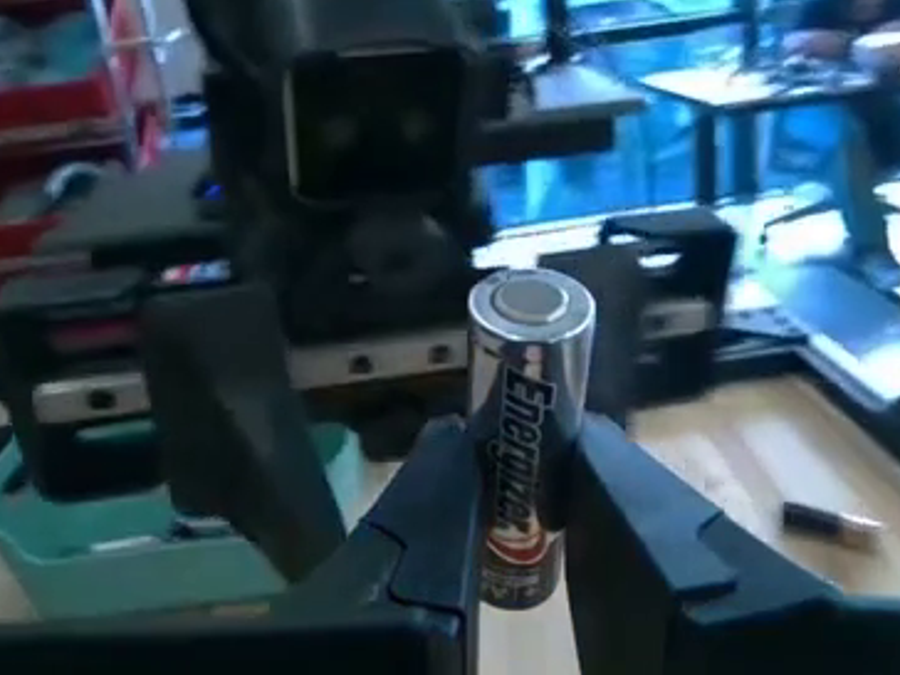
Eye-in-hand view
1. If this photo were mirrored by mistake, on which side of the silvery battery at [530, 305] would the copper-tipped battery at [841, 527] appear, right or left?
left
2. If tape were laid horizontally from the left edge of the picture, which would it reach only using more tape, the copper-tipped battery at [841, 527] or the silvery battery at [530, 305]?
the copper-tipped battery
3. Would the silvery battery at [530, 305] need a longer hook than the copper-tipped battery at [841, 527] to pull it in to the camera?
no
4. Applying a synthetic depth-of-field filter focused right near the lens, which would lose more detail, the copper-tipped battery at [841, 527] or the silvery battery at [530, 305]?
the copper-tipped battery
